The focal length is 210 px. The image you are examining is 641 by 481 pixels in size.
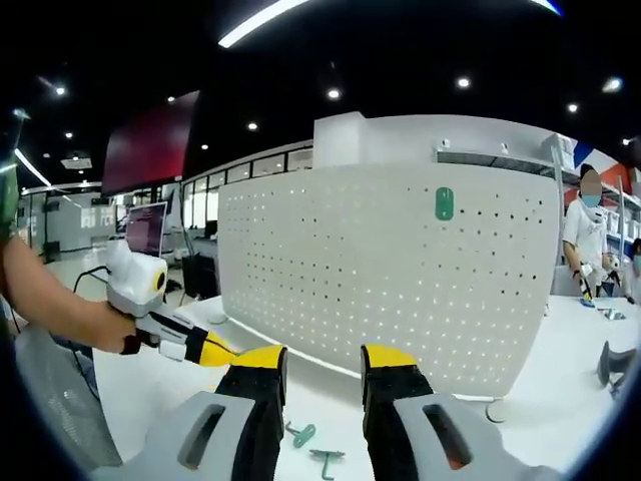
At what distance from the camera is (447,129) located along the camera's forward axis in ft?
6.915

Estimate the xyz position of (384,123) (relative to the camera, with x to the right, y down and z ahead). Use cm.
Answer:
(84.8, -175.1, 253.1)

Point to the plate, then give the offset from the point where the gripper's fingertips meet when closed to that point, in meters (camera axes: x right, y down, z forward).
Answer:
[402,271], offset (0.101, -0.022, 0.161)

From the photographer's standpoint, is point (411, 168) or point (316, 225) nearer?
point (411, 168)

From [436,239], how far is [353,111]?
115.55 inches

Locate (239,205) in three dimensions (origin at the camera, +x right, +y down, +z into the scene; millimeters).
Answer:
(-195, -98, 460)

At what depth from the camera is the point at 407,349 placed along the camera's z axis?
11.52 inches

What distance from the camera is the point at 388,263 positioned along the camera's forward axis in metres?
0.299

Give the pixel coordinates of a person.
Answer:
(594,230)

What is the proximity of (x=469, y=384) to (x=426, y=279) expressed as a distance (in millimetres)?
212

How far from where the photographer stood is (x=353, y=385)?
0.320 meters

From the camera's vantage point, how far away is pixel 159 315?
0.196 metres

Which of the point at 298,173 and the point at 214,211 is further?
the point at 214,211

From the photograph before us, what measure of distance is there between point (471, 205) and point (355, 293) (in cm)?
22.0

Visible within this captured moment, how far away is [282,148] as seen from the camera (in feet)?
12.892

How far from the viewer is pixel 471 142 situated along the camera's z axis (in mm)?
1966

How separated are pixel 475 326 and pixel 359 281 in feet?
0.650

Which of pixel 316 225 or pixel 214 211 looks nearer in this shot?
pixel 316 225

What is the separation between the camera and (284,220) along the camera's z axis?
1.284 ft
